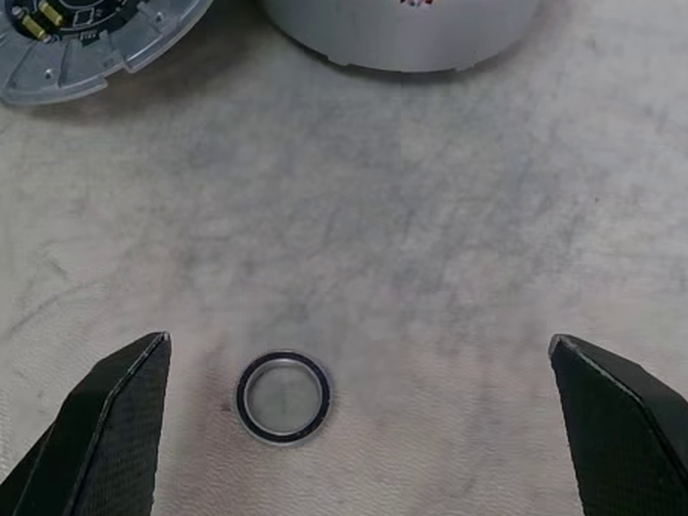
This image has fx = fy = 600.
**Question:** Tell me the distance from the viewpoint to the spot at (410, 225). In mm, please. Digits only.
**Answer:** 149

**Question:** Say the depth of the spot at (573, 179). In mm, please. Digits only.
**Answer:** 158

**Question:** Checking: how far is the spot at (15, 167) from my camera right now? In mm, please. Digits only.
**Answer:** 150

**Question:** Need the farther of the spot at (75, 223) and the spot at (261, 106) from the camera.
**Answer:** spot at (261, 106)

